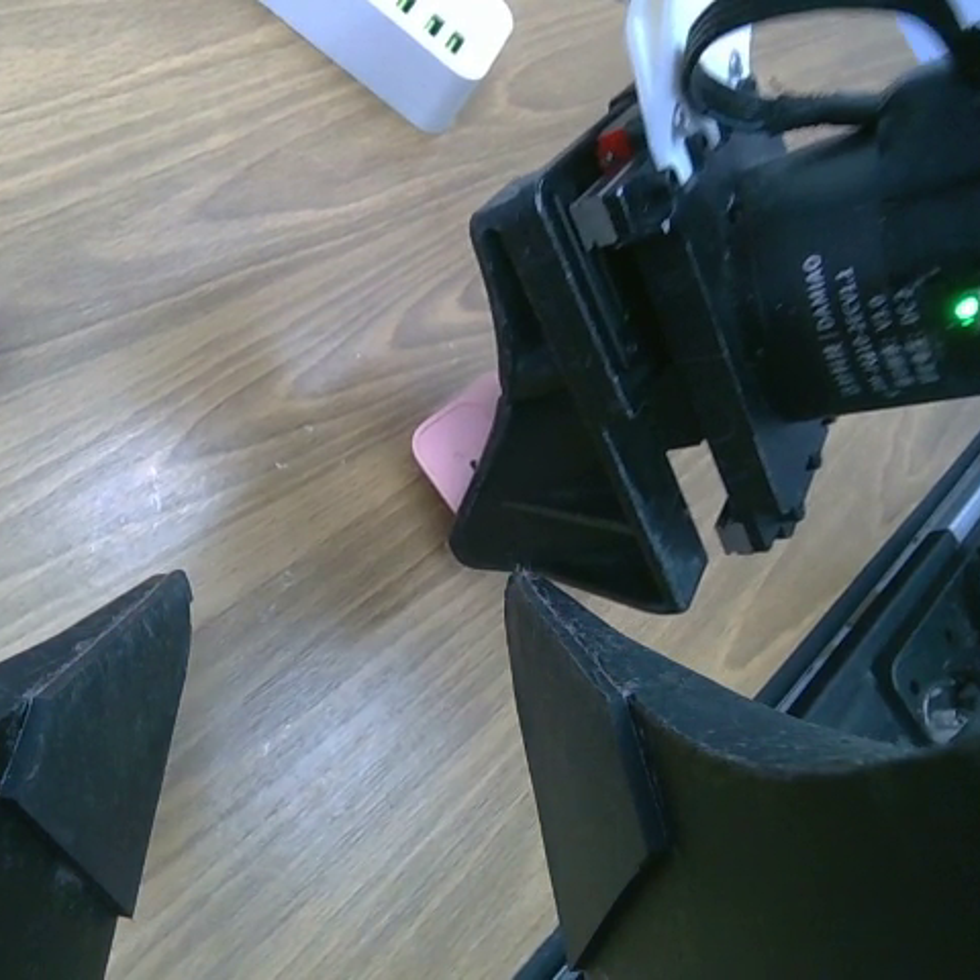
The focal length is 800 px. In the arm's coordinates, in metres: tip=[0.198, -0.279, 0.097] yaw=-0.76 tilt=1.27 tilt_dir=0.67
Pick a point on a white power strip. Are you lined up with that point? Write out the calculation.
White power strip: at (421, 52)
Going straight down, the gripper lands at: (228, 656)
Offset right in the picture ≈ 0.046 m
Offset up in the picture ≈ 0.210 m
Picture right, in the arm's axes = (cos(yaw), sin(yaw)) = (cos(-0.76), sin(-0.76)) = (0.725, -0.689)
Picture up, in the arm's axes = (-sin(yaw), cos(yaw)) = (0.689, 0.725)
Move = offset right · picture right + offset up · picture up = 0.046 · (0.725, -0.689) + 0.210 · (0.689, 0.725) = (0.178, 0.121) m
New position = tip + move = (0.198, -0.279) + (0.178, 0.121) = (0.376, -0.158) m
Length of the move = √(0.178² + 0.121²) = 0.215 m
Lined up (within 0.02 m)? 0.215 ≥ 0.02, so no
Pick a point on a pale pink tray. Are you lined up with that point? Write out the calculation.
Pale pink tray: at (452, 437)
Going straight down, the gripper lands at: (228, 656)
Offset right in the picture ≈ 0.055 m
Offset up in the picture ≈ 0.063 m
Picture right, in the arm's axes = (cos(yaw), sin(yaw)) = (cos(-0.76), sin(-0.76)) = (0.725, -0.689)
Picture up, in the arm's axes = (-sin(yaw), cos(yaw)) = (0.689, 0.725)
Move = offset right · picture right + offset up · picture up = 0.055 · (0.725, -0.689) + 0.063 · (0.689, 0.725) = (0.083, 0.008) m
New position = tip + move = (0.198, -0.279) + (0.083, 0.008) = (0.281, -0.271) m
Length of the move = √(0.083² + 0.008²) = 0.083 m
Lined up (within 0.02 m)? 0.083 ≥ 0.02, so no
